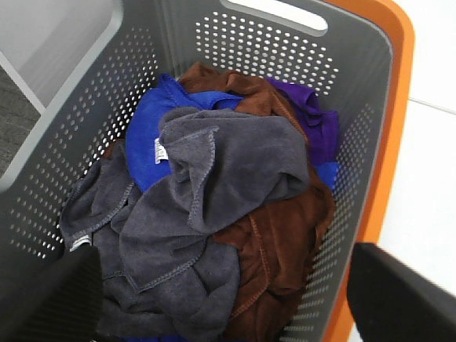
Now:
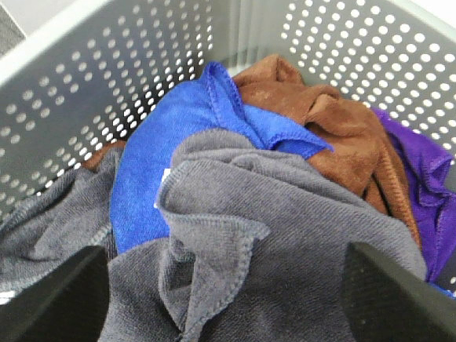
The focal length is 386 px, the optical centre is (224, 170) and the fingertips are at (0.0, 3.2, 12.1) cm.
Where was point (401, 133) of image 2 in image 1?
[284, 86]
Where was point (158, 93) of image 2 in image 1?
[133, 103]
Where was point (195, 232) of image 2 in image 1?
[185, 147]
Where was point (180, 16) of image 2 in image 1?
[137, 51]
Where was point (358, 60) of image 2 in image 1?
[245, 51]
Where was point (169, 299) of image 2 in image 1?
[181, 199]
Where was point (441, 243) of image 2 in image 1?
[327, 143]
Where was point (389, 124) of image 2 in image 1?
[277, 83]
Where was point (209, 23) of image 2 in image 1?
[153, 52]
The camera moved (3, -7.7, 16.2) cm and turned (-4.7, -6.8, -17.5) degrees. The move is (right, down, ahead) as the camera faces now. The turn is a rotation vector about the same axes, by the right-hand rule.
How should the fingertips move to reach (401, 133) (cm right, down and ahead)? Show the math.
Same point in image 1: (284, 86)
Lens distortion: small
Corrected for the turn = (284, 86) rotated by (4.7, 6.8, 17.5) degrees = (362, 80)
Shift in y = 80 - 133 = -53 px
Pixels from centre = 80 - 170 = -90 px
Depth = (focal length · move down - pixels from centre · move ahead) / shift = (386 · (-7.7) - (-90) · 16.2) / (-53) = (-2972.2 - (-1458)) / (-53) = -1514.2 / (-53) = 28.6 cm
Right of the camera ≈ 12.9 cm
Down from the camera ≈ -2.7 cm
From the fingertips = (right, down, depth) - fingertips = (12.9, -2.7, 28.6) - (0.0, 3.2, 12.1) = (12.9, -5.9, 16.5) cm
Would the fingertips close on that exact spot? no
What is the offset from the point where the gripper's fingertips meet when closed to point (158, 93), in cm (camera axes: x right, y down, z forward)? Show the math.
Same point in image 1: (133, 103)
Lens distortion: small
Corrected for the turn = (133, 103) rotated by (4.7, 6.8, 17.5) degrees = (207, 54)
Shift in x = 207 - 158 = 49 px
Pixels from centre = 207 - 224 = -17 px
Depth = (focal length · move right - pixels from centre · move ahead) / shift = (386 · 3 - (-17) · 16.2) / 49 = (1158 - (-275.4)) / 49 = 1433.4 / 49 = 29.3 cm
Right of the camera = (x - centre x) · depth / focal length = (158 - 224) · 29.3 / 386 = -5.0 cm
Down from the camera = (y - centre y) · depth / focal length = (93 - 170) · 29.3 / 386 = -5.8 cm
From the fingertips = (right, down, depth) - fingertips = (-5.0, -5.8, 29.3) - (0.0, 3.2, 12.1) = (-5.0, -9.0, 17.2) cm
Would the fingertips close on that exact spot? no
